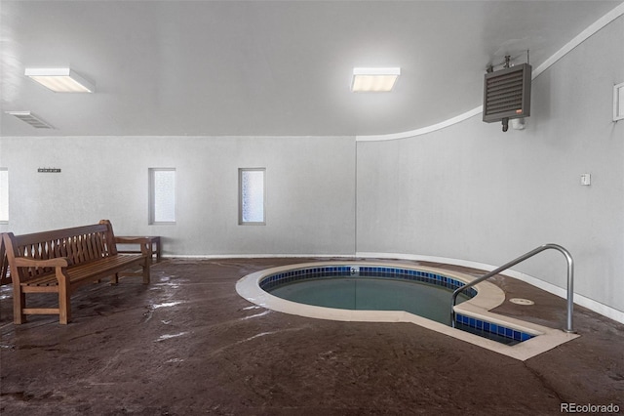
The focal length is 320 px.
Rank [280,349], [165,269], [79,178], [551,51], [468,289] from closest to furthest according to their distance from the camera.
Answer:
[280,349], [551,51], [468,289], [165,269], [79,178]

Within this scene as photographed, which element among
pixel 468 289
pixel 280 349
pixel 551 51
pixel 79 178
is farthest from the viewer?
pixel 79 178

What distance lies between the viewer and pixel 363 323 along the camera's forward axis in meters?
2.89

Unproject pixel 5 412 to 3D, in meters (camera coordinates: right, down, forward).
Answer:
(-1.57, 1.05, 1.65)

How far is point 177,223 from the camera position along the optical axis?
21.7 ft

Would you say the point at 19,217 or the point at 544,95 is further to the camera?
the point at 19,217

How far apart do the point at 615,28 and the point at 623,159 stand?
116 cm

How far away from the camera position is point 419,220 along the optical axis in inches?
248

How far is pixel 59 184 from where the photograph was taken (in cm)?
670

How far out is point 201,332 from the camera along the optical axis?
8.91 feet

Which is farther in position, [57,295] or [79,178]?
[79,178]

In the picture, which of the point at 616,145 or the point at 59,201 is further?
the point at 59,201

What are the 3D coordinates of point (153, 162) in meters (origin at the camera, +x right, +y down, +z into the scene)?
(-3.26, -0.93, 6.64)

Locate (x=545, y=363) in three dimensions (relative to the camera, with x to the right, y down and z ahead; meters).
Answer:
(1.54, 1.03, 2.13)

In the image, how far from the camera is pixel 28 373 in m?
2.05

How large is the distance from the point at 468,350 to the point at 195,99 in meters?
5.02

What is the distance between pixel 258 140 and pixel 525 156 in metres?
4.61

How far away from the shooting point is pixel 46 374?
2041 millimetres

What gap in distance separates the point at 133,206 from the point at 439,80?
20.1ft

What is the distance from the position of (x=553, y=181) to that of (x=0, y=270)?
5.79 meters

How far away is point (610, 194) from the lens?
2885 mm

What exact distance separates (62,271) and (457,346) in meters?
3.42

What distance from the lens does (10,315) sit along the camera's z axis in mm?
3139
